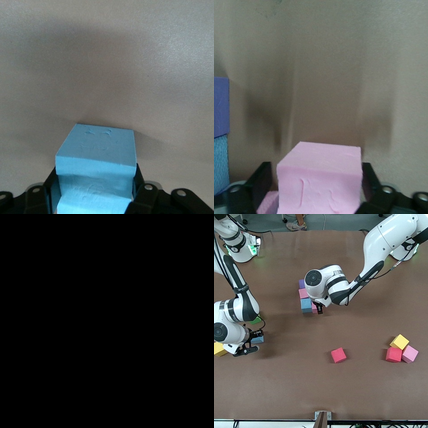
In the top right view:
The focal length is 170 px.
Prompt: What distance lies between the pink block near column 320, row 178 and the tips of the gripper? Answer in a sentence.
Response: The pink block near column 320, row 178 is located 49 mm from the end effector's fingertips.

